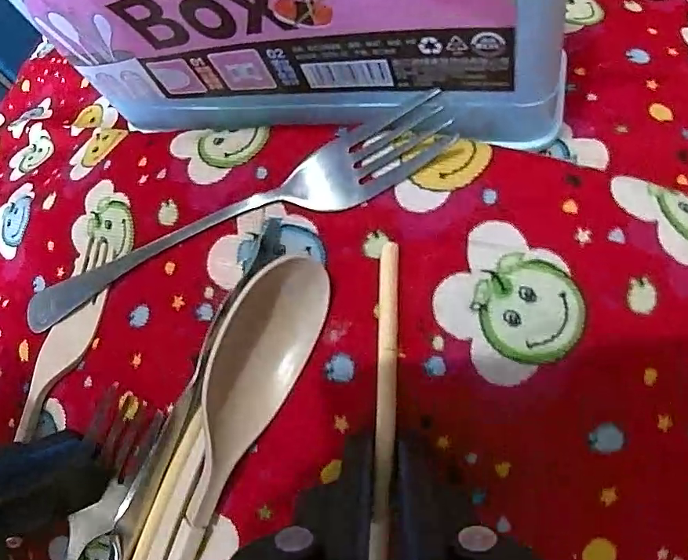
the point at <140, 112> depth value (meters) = 0.182
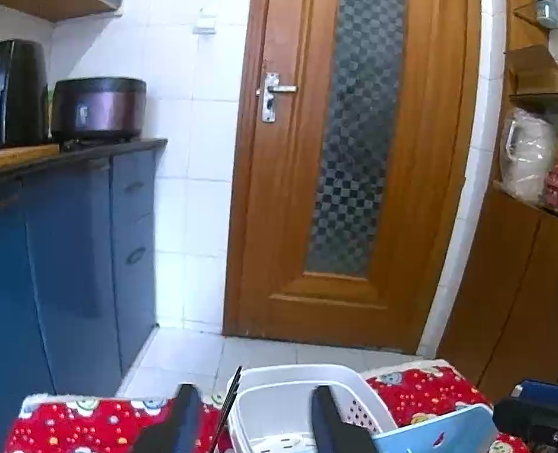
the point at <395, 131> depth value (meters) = 1.273
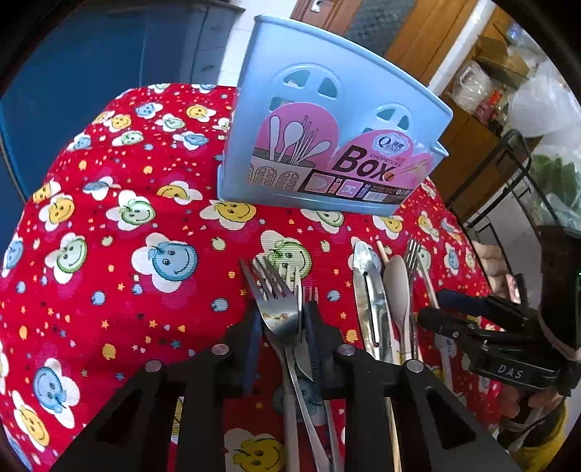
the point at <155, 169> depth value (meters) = 0.167
